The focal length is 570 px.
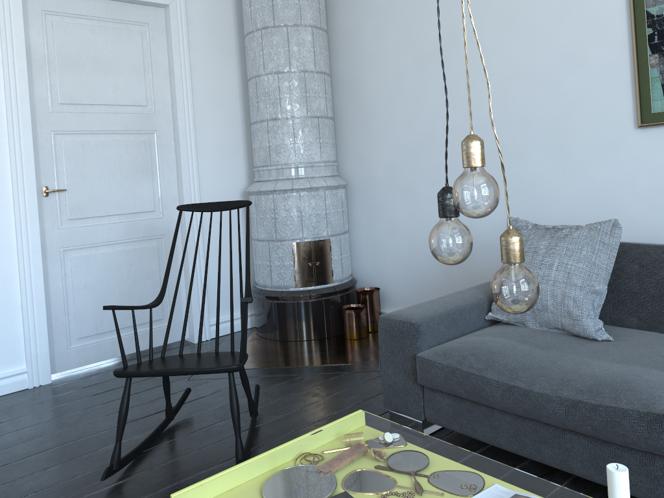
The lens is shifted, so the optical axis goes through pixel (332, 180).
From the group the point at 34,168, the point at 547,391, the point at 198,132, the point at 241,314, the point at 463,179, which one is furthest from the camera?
the point at 198,132

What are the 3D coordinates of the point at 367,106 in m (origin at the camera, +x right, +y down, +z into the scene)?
(0.26, -0.53, 4.06)

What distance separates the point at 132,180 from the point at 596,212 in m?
2.82

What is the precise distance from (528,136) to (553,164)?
0.21 m

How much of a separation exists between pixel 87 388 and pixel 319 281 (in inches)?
60.3

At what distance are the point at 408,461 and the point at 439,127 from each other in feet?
28.7

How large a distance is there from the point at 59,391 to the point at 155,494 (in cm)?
144

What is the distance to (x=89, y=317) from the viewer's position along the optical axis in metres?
3.59

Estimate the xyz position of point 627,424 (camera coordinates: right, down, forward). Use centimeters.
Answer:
(86, 71, 166)

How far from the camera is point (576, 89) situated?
2.92m

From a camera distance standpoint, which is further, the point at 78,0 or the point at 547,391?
the point at 78,0

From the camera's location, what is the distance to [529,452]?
194cm

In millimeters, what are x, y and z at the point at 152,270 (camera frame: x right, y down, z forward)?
(-1218, 608, 3865)

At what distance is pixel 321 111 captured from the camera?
3990 millimetres

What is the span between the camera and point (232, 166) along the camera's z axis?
13.9ft

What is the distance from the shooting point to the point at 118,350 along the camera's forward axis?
369 cm

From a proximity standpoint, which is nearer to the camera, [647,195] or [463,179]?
[463,179]

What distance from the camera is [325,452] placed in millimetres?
10212

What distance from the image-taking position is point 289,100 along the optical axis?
12.8ft

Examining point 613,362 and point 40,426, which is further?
point 40,426

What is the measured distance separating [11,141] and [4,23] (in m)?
0.68

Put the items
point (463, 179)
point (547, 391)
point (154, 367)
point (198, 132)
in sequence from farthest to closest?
point (198, 132) → point (154, 367) → point (547, 391) → point (463, 179)

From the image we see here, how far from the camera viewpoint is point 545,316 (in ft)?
7.69
